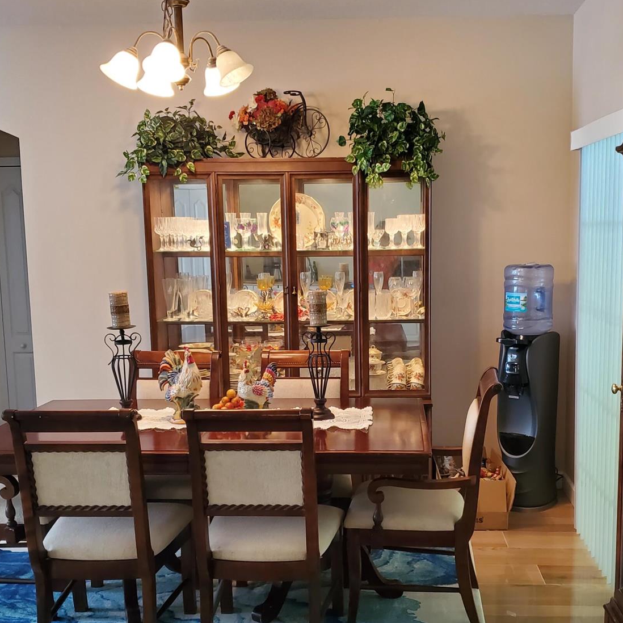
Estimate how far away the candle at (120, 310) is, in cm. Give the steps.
Edges: (119, 291), (121, 329)
Real size ~ 16.5 cm
Size in the image = sqrt((121 - 119)**2 + (329 - 291)**2) = 38 px
Focal length ~ 870 px
Depth = focal length * real size / size in the image = 870 * 16.5 / 38 = 377.8 cm
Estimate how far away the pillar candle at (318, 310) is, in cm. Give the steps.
Edges: (317, 289), (317, 327)
Real size ~ 16.0 cm
Size in the image = 327 - 289 = 38 px
Depth = focal length * real size / size in the image = 870 * 16.0 / 38 = 366.3 cm
